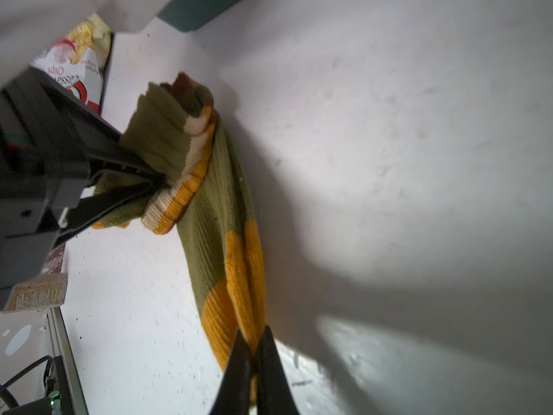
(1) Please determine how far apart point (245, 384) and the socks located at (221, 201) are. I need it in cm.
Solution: 7.5
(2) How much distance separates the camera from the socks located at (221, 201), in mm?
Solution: 118
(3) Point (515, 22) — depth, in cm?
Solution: 7.0
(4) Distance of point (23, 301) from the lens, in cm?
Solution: 37.3
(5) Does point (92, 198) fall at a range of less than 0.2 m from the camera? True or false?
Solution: True.
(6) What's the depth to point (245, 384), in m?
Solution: 0.065
